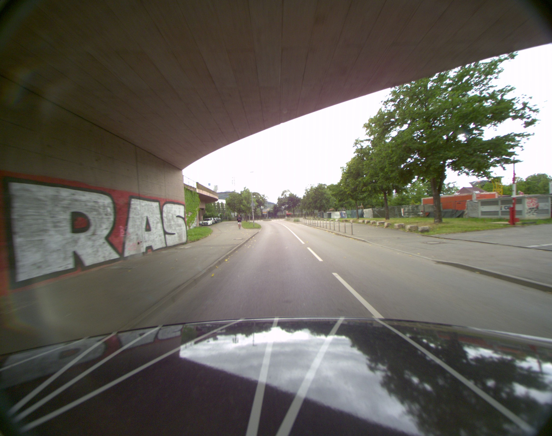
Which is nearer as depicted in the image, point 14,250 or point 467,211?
point 14,250

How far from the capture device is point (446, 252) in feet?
24.0

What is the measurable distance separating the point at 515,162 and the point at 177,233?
19050 mm

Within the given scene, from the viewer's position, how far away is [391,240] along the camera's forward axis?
1105 cm

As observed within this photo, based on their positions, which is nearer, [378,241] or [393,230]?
[378,241]

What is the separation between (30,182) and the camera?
4.40 metres

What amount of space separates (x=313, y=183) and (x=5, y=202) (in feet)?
201

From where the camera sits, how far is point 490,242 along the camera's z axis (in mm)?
8217

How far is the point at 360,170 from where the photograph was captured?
21686mm

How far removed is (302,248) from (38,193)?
8.97 metres

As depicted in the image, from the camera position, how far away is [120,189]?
6949 millimetres

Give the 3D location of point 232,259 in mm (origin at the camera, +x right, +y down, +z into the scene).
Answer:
(-1838, 1634, 8039)

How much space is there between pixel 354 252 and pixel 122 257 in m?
9.10

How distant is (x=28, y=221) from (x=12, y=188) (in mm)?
741

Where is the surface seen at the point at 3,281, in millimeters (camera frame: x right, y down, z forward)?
(-5464, 1231, 3878)

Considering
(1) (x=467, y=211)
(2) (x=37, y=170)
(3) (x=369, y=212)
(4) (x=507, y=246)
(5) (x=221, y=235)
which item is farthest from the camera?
(3) (x=369, y=212)

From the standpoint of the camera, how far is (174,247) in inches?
408

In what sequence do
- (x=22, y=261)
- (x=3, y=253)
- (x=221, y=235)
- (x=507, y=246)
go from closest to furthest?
1. (x=3, y=253)
2. (x=22, y=261)
3. (x=507, y=246)
4. (x=221, y=235)

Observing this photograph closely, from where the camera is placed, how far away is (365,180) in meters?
16.9

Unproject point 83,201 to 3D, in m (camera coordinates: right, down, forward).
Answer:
(-5.57, -0.52, 5.58)

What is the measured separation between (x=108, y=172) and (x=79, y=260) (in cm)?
294

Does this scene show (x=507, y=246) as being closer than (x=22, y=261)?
No

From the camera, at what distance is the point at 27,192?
4.34 m
